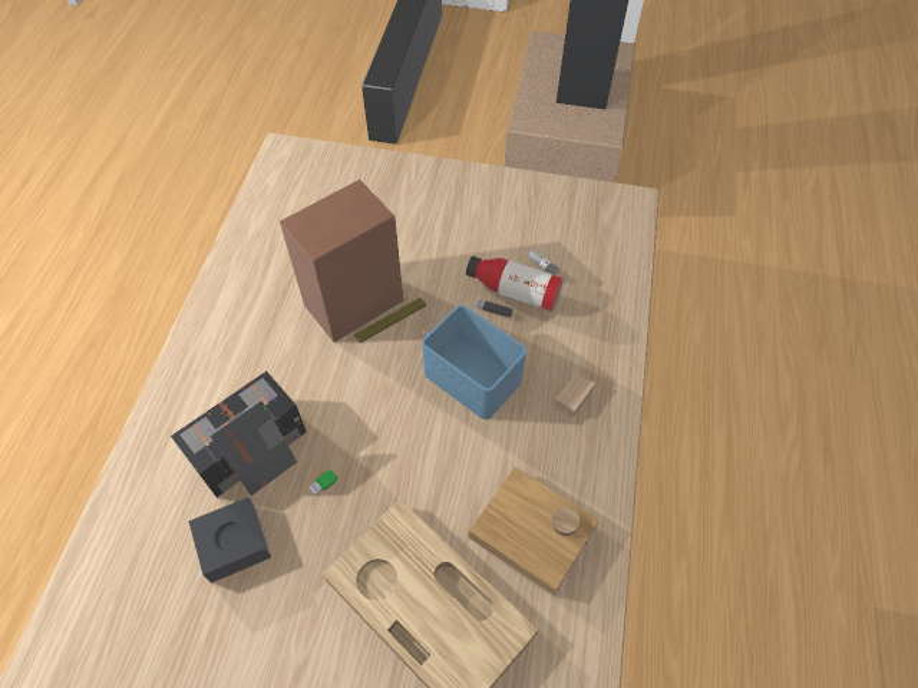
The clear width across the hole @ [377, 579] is 46 mm.
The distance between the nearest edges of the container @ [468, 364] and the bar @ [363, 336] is 71 mm.
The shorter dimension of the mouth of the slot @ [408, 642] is 15 mm.
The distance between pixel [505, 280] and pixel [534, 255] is 88 mm.
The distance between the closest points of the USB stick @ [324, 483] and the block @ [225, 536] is 68 mm.
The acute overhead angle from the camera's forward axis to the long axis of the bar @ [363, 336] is 54°.
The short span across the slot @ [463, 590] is 27 mm.
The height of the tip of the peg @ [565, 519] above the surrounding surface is 11 mm.
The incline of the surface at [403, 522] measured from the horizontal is 0°.
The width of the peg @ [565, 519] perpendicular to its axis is 32 mm.
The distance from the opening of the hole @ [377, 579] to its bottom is 9 mm.
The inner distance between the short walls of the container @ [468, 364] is 108 mm.
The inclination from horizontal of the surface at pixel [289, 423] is 90°.
